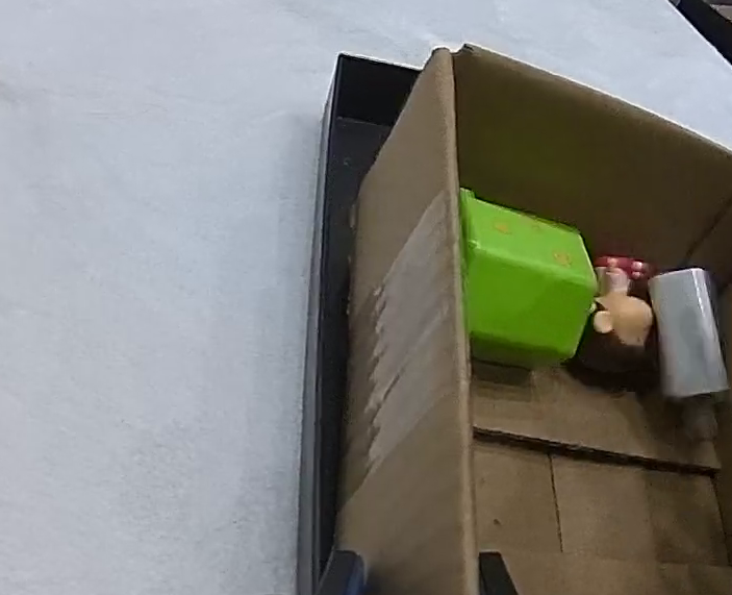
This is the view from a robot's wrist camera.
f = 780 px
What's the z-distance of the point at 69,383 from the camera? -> Roughly 24 centimeters
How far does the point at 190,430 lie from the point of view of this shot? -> Roughly 24 centimeters
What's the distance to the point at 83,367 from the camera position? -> Roughly 24 centimeters
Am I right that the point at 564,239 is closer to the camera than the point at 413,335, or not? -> No
